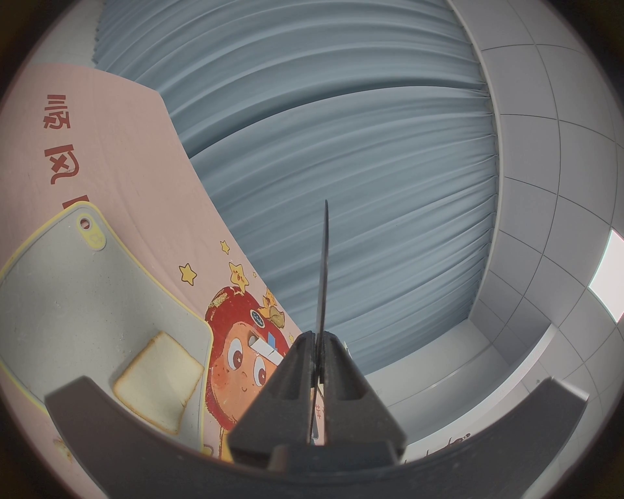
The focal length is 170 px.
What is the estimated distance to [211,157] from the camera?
69.1cm

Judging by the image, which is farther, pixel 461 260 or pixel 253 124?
pixel 461 260

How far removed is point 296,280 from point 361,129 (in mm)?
1019

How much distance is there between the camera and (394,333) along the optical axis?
1.707 meters

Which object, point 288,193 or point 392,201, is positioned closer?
point 288,193

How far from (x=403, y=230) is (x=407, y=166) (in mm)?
430

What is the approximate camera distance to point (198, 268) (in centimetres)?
27.6

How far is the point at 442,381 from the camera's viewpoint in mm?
1629

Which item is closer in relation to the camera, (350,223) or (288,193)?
(288,193)

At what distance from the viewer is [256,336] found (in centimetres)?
36.0

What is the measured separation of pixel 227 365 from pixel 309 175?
2.836 ft

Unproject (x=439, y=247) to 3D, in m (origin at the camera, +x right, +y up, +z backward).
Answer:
(1.091, 0.013, -1.220)

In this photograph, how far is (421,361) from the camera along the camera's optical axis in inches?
78.47

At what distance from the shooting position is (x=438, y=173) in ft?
3.013

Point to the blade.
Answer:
[323,273]

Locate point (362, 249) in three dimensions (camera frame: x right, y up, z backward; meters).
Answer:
(0.348, -0.007, -1.107)

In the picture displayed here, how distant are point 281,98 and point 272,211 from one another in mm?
592

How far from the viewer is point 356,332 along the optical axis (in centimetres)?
154.6

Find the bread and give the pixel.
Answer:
[159, 381]
